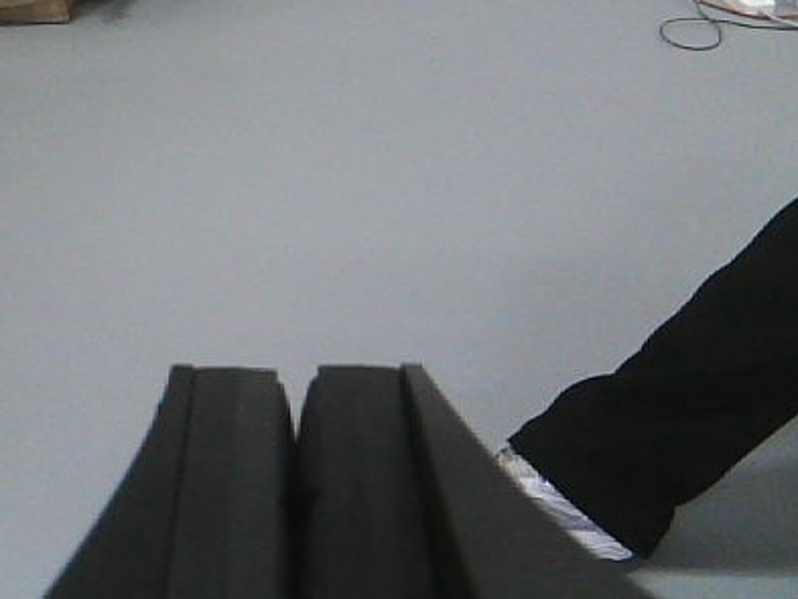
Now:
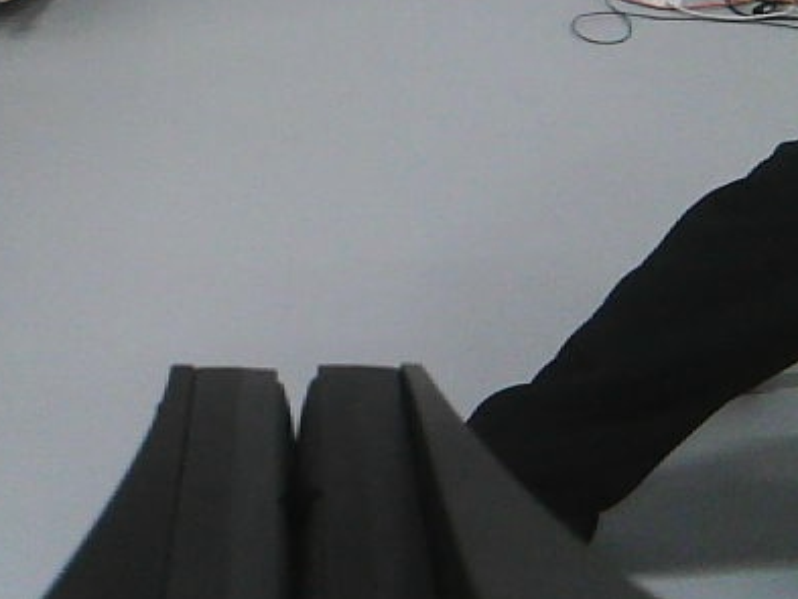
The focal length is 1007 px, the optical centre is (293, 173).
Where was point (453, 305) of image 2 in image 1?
[532, 299]
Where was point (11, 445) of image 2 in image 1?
[100, 407]
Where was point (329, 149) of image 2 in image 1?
[412, 142]
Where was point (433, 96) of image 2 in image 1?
[517, 95]
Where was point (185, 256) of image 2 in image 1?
[269, 239]
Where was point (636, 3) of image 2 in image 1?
[727, 10]
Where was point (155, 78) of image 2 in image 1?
[242, 67]
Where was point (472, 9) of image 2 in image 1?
[558, 10]
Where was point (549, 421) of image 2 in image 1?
[629, 411]
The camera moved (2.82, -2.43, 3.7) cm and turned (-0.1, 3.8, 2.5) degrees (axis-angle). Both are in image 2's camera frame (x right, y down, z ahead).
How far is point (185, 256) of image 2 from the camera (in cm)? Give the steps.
In image 1: (269, 239)
Lens distortion: small
Corrected for the turn = (269, 239) rotated by (0.1, -3.8, -2.5) degrees = (205, 240)
Shift in x = 205 - 185 = 20 px
Pixels from centre = 205 - 293 = -88 px
Depth = (focal length × move right - pixels from centre × move ahead) / shift = (1007 × 2.82 - (-88) × 3.7) / 20 = (2839.74 - (-325.6)) / 20 = 3165.34 / 20 = 158.3 cm
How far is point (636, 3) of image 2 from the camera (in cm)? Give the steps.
In image 1: (727, 10)
Lens distortion: small
Corrected for the turn = (727, 10) rotated by (0.1, -3.8, -2.5) degrees = (643, -5)
Shift in y = -5 - 3 = -8 px, too small to triangulate
Estimated depth ≈ 237.2 cm
